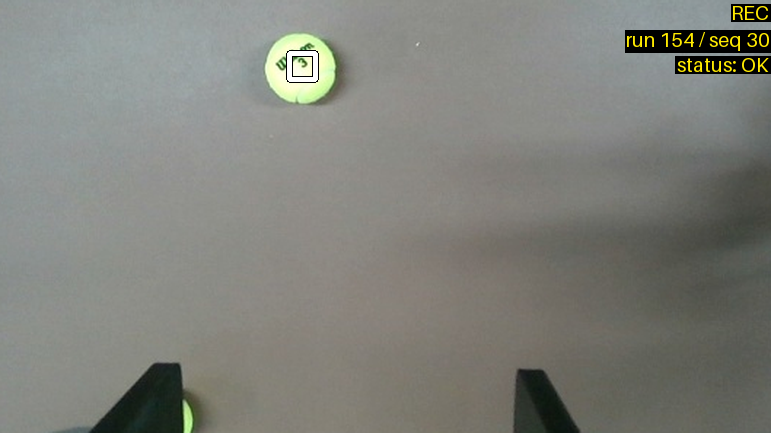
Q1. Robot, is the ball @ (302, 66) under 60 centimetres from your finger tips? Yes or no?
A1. yes

